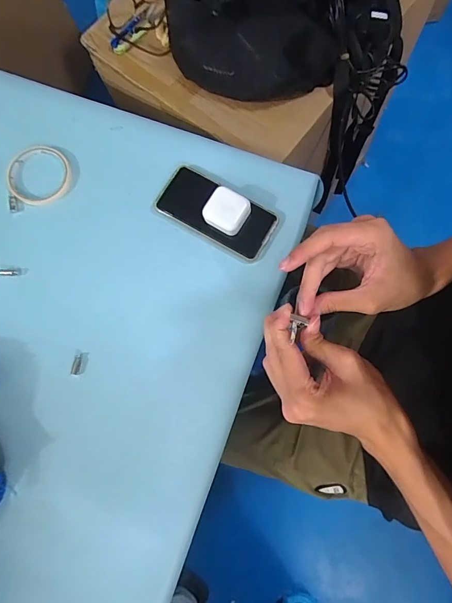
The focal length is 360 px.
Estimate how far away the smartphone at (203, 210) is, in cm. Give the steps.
Opposite edges: (166, 185), (267, 241)
Real size across the view ~ 16.3 cm
Size in pixels = sqrt((267 - 166)**2 + (241 - 185)**2) = 115 px
Depth = focal length * real size / size in pixels = 360 * 16.3 / 115 = 51.0 cm
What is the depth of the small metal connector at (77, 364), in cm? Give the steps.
Opposite edges: (82, 352), (75, 375)
Real size across the view ~ 3.2 cm
Size in pixels = sqrt((82 - 75)**2 + (375 - 352)**2) = 24 px
Depth = focal length * real size / size in pixels = 360 * 3.2 / 24 = 48.0 cm
